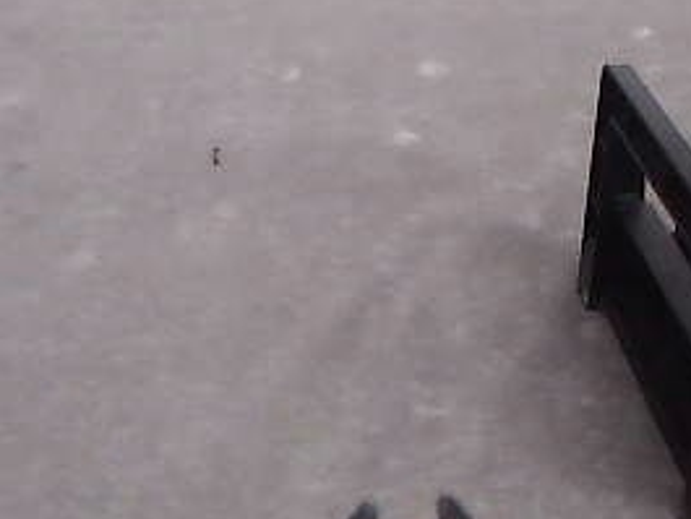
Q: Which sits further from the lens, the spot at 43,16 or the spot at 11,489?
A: The spot at 43,16, it's more distant.
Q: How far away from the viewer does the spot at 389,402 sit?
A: The spot at 389,402 sits about 337 millimetres away.
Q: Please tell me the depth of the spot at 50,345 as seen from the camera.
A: Around 366 millimetres.
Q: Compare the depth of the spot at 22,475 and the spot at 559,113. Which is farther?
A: The more distant is the spot at 559,113.
